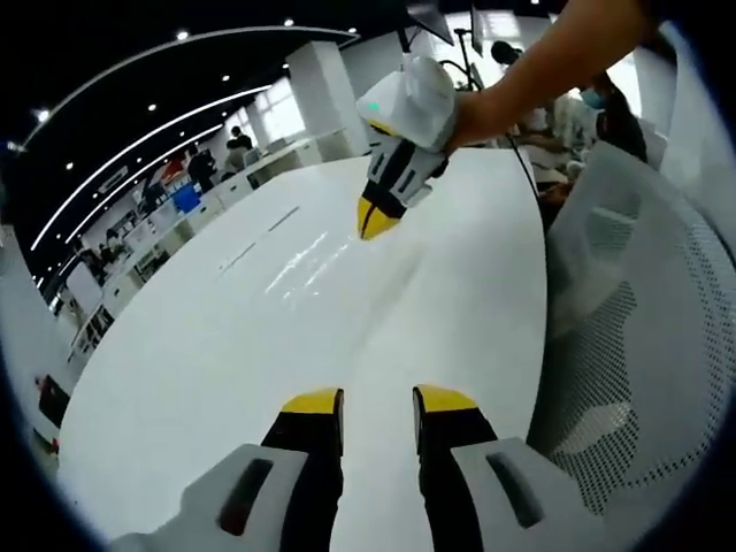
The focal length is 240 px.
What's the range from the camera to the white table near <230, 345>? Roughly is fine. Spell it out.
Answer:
two hundred ninety-three millimetres
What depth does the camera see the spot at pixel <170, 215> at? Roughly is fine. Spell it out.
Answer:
one thousand seven hundred twenty-one millimetres
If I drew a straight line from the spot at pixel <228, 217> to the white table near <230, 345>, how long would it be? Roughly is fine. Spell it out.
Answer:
seven hundred seventy millimetres
